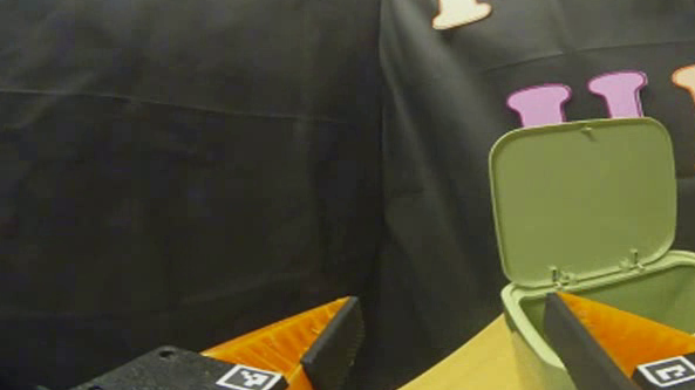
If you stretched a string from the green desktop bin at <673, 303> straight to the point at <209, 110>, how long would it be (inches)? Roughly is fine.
about 30 in
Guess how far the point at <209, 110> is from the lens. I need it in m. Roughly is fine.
about 0.63 m
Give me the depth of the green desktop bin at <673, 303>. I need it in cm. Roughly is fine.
about 26 cm
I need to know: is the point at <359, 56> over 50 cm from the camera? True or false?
true
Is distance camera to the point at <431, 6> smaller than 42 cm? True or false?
false
